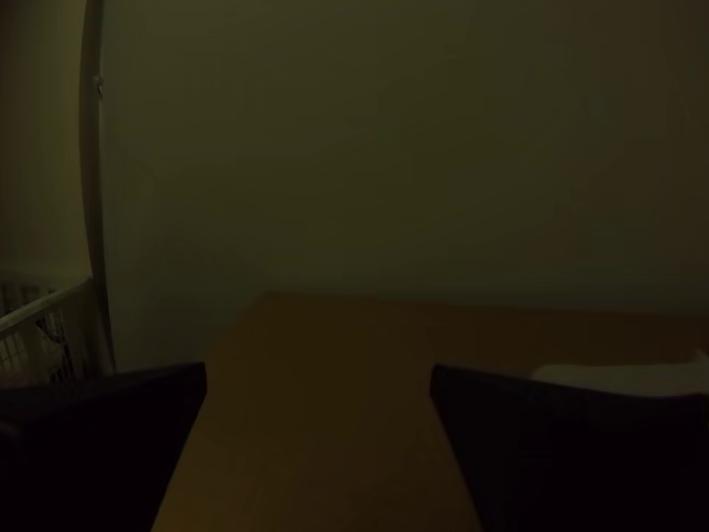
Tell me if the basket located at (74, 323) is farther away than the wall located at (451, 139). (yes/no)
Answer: yes
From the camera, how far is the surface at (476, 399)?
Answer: approximately 0.079 m
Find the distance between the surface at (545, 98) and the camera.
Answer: approximately 0.497 m
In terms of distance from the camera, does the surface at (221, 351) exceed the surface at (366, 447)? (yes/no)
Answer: yes
